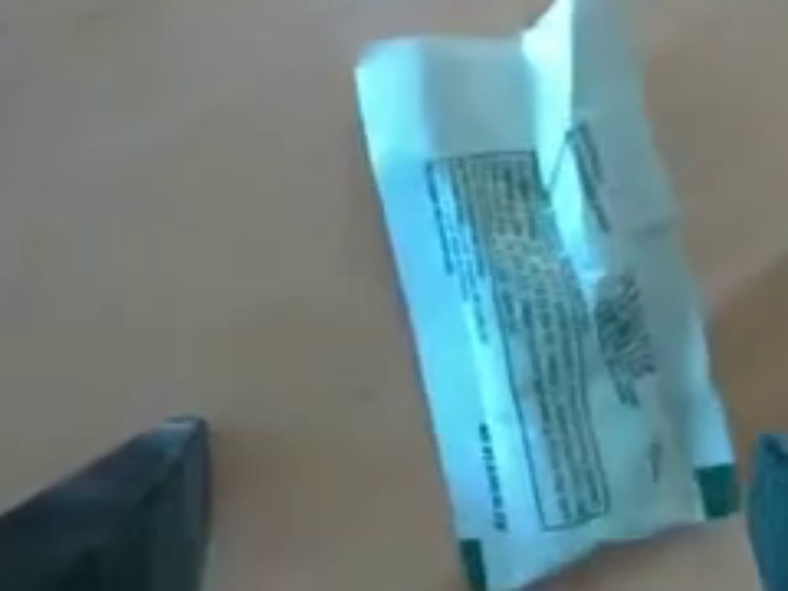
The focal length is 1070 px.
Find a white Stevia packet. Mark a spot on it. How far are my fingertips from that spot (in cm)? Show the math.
Where the fingertips would meet: at (494, 484), depth ≈ 11.0 cm
White Stevia packet: at (579, 435), depth ≈ 11.3 cm
Ahead = object depth - fingertip depth = 11.3 - 11.0 = 0.3 cm
Right of the fingertips ≈ 0.9 cm
Down from the fingertips ≈ -0.4 cm
Straight-line distance = √(ahead² + right² + down²) = √(0.3² + 0.9² + (-0.4)²) = 1.0 cm
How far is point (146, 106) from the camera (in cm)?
9.9
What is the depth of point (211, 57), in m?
0.100
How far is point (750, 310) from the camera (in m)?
0.124
